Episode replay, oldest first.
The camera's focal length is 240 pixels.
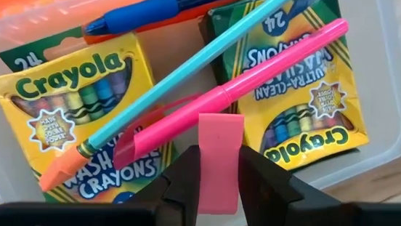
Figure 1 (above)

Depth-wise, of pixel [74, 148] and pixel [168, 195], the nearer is pixel [168, 195].
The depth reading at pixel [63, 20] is 137 mm.
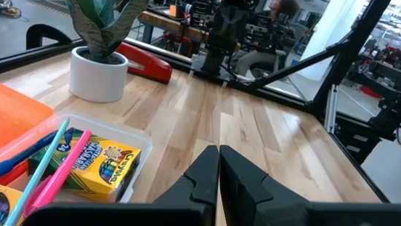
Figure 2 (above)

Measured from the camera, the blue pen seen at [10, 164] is 231 mm away.
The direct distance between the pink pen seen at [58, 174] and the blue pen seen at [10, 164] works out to 50 mm.
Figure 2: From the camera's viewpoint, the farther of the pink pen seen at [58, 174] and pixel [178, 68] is pixel [178, 68].
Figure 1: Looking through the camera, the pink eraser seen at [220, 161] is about 101 mm away.
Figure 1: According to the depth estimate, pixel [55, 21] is 136 mm from the camera.
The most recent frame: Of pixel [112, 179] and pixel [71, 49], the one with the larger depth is pixel [71, 49].
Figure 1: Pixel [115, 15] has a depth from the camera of 109 mm.
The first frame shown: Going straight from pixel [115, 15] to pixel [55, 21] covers 53 mm.
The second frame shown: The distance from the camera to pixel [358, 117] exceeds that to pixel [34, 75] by 368 mm.
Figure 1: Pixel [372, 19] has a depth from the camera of 166 mm.
